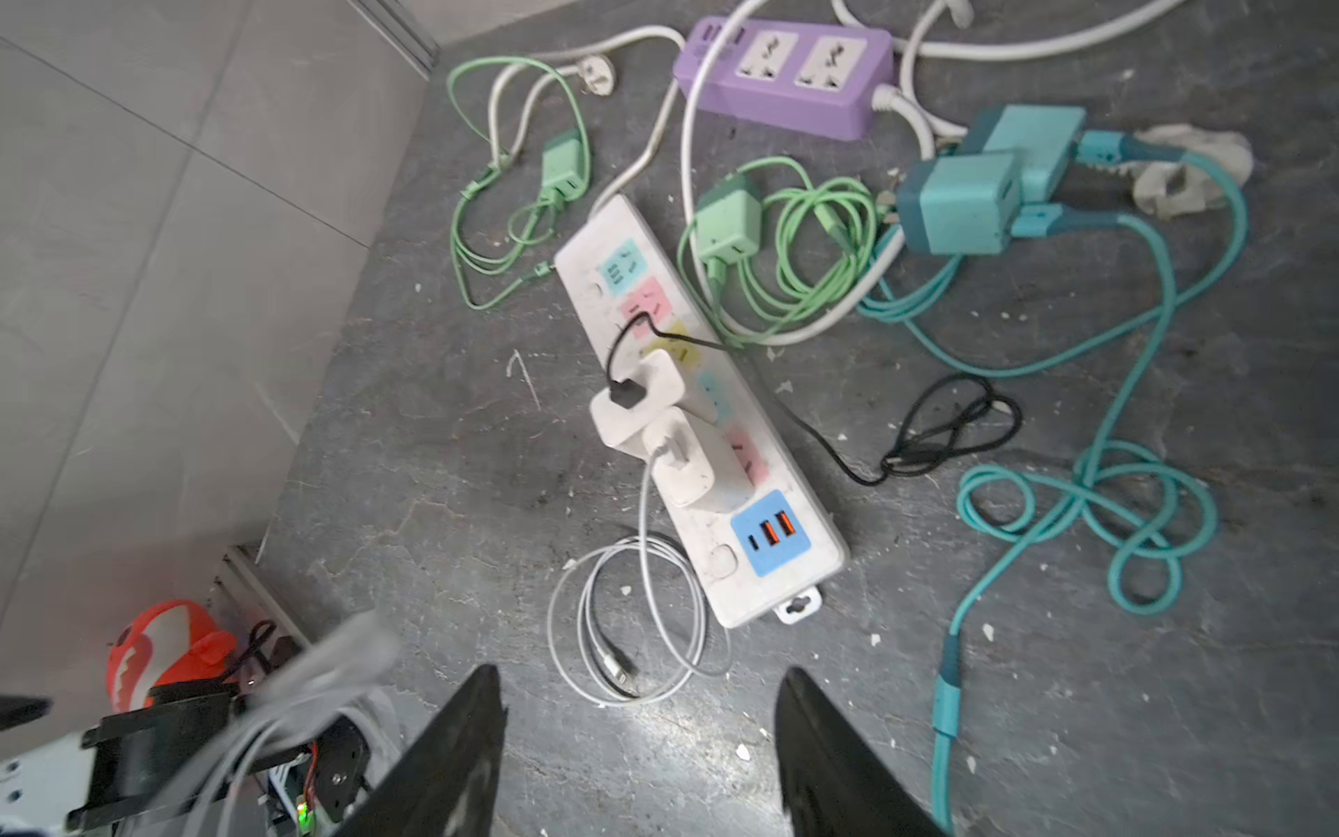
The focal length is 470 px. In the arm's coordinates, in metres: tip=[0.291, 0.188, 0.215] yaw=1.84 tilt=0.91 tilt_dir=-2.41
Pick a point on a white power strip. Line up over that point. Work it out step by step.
White power strip: pixel (764, 550)
Where the gripper would land: (817, 618)
Gap right in the image ≈ -0.019 m
Gap up in the image ≈ 0.034 m
Image right, in the arm's axes = (cos(yaw), sin(yaw)) = (cos(1.84), sin(1.84)) = (-0.266, 0.964)
Image up, in the arm's axes = (-sin(yaw), cos(yaw)) = (-0.964, -0.266)
Move = gap right * image right + gap up * image up = -0.019 * (-0.266, 0.964) + 0.034 * (-0.964, -0.266) = (-0.028, -0.027) m
Goal = tip + move = (0.291, 0.188) + (-0.028, -0.027) = (0.263, 0.161) m
Distance to move = sqrt((-0.028)^2 + (-0.027)^2) = 0.039 m
Lined up to begin with (within 0.02 m)? 0.039 >= 0.02, so no
